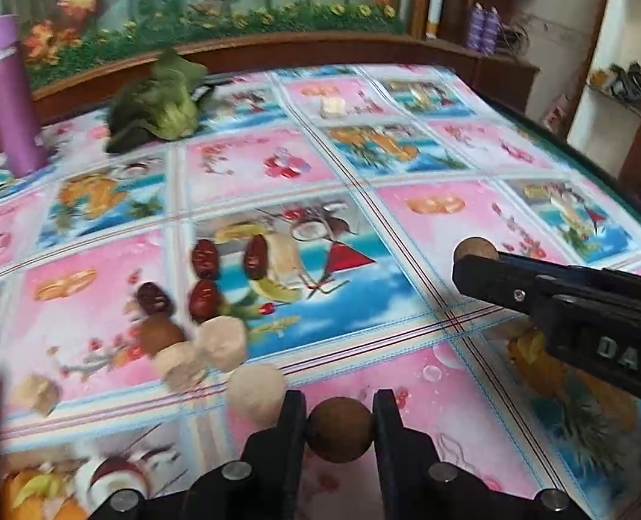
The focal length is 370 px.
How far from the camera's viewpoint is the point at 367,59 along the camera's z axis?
4.149 feet

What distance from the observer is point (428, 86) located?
543mm

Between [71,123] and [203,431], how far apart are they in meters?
0.560

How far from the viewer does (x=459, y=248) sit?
0.172 meters

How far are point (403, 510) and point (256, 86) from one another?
54.5 centimetres

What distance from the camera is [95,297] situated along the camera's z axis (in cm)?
20.8

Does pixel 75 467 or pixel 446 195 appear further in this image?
pixel 446 195

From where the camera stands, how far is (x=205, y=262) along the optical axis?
0.214m

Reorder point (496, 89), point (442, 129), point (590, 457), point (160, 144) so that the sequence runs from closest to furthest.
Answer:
1. point (590, 457)
2. point (160, 144)
3. point (442, 129)
4. point (496, 89)

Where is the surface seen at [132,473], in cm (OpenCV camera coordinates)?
(-8.6, 9.2, 13.0)

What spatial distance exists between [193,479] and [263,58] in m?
1.285

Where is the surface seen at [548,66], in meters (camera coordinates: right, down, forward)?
(1.015, -0.936, 1.299)

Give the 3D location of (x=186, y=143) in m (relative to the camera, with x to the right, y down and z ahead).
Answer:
(-0.145, -0.130, 0.373)

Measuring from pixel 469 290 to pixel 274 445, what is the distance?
10.9cm

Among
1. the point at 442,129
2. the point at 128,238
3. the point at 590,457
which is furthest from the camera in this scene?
the point at 442,129

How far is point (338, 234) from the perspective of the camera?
0.258 m

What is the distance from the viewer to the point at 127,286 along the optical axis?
216 mm

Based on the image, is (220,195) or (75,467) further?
(220,195)

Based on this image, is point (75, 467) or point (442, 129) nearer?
point (75, 467)

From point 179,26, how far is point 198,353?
4.212 ft

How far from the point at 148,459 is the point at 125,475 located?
0.047ft

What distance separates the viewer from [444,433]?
151 millimetres

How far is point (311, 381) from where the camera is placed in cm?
17.2
